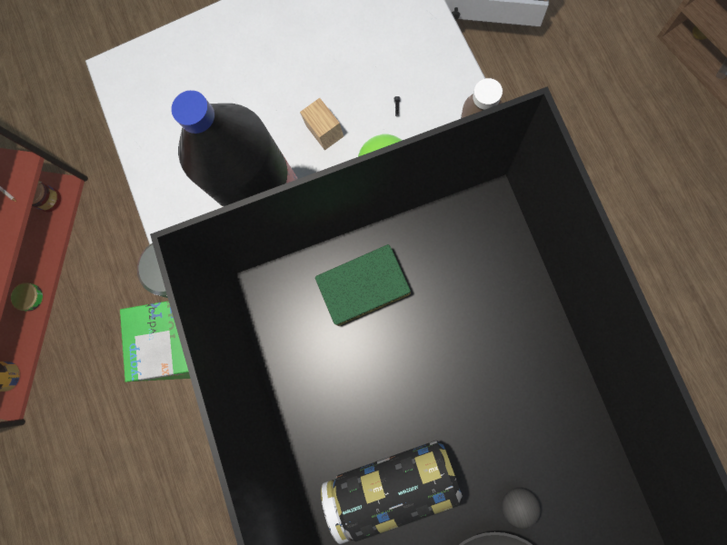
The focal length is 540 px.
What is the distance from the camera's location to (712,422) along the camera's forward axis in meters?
1.467

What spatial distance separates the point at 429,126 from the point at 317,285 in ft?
0.871

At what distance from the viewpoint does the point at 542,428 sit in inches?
26.04

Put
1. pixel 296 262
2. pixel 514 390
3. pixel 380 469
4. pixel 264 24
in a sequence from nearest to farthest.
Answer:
pixel 380 469 < pixel 514 390 < pixel 296 262 < pixel 264 24

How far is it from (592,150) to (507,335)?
1156 millimetres

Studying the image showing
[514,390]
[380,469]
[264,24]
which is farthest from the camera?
[264,24]

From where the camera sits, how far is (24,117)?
182.2 centimetres

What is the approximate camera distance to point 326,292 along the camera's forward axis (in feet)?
2.254

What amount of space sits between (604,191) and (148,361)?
1.444 m

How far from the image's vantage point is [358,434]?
68.0 centimetres

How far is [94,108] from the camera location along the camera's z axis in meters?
1.803

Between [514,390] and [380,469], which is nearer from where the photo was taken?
[380,469]

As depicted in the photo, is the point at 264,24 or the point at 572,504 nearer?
the point at 572,504

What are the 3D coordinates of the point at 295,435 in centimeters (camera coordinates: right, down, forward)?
(-8.6, 20.6, 68.7)

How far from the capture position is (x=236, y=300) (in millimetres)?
709

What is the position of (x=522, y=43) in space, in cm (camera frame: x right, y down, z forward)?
(49.7, -71.9, 170.3)

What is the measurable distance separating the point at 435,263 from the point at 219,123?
348mm

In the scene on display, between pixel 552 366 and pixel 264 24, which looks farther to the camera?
pixel 264 24

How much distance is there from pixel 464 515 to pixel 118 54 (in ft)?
2.620

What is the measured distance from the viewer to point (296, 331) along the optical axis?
0.710 m

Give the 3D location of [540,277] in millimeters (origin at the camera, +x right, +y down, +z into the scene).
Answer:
(225, 6, 692)

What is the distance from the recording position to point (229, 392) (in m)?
0.559

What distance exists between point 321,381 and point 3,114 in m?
1.756
